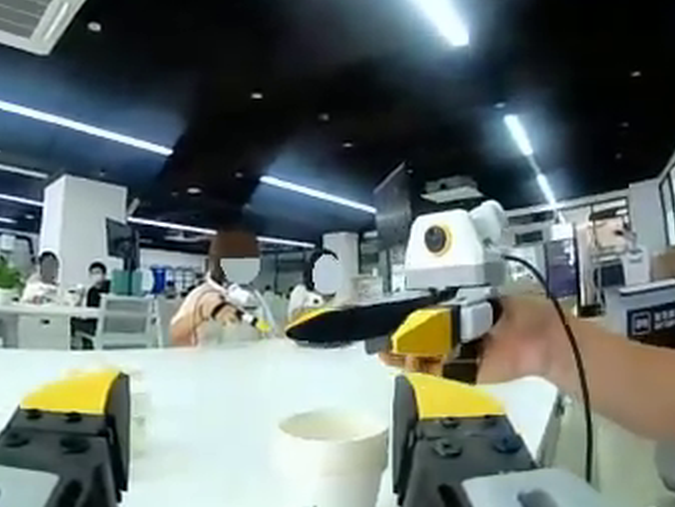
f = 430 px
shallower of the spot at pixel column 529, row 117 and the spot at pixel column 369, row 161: spot at pixel column 529, row 117
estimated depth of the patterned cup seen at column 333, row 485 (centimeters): 22
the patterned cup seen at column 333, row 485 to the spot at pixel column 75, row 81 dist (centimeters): 362
